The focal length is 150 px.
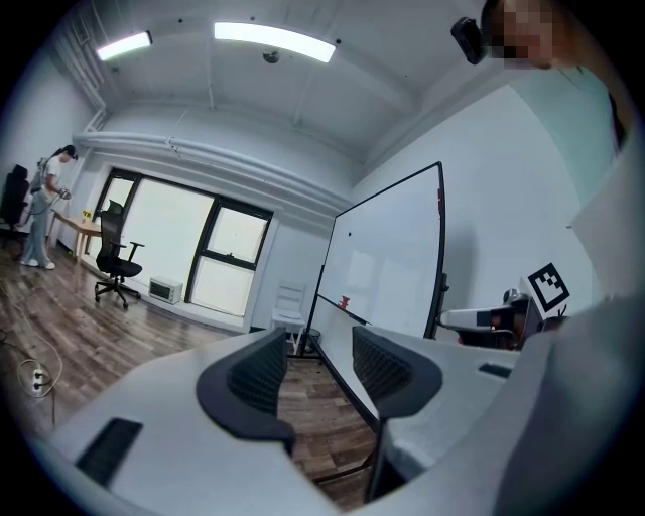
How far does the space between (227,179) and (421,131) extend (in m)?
2.626

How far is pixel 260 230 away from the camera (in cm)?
227.9

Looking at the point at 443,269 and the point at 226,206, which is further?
the point at 226,206

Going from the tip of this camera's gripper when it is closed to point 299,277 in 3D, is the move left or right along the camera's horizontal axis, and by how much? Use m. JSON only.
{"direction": "left", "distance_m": 0.308}

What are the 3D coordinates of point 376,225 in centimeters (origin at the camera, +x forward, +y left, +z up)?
(102.0, -38.9, 21.7)

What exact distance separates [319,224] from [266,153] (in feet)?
4.375

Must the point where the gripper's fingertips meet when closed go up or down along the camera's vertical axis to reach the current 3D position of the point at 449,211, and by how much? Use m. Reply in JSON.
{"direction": "up", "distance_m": 0.352}

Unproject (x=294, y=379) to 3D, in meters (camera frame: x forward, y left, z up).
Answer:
(1.246, 0.251, -1.204)

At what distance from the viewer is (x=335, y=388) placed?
1232 mm

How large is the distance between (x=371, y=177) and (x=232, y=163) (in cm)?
181.8

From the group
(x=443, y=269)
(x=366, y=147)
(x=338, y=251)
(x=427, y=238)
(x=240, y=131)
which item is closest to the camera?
(x=427, y=238)

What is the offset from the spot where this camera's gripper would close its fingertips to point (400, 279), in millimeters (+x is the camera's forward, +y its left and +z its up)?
(606, -395, -65)

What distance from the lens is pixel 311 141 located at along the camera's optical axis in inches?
86.40

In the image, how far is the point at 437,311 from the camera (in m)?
0.490

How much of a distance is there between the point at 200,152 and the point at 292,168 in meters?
1.274

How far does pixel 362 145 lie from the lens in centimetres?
232.3

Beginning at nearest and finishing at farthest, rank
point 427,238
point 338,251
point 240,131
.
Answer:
point 427,238 → point 338,251 → point 240,131

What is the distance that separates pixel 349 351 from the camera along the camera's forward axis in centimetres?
136.2

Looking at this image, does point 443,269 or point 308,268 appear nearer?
point 443,269

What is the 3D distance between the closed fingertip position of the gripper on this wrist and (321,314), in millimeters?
2156

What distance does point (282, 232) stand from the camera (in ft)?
7.028

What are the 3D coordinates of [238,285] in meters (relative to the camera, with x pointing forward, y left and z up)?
(2.139, 1.246, -0.447)

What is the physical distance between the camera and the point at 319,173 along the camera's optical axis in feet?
7.229

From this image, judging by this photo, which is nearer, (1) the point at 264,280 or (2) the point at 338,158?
(1) the point at 264,280

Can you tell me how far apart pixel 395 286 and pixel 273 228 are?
178.7 cm

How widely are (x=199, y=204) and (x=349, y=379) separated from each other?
9.967 ft

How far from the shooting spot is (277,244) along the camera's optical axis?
2110mm
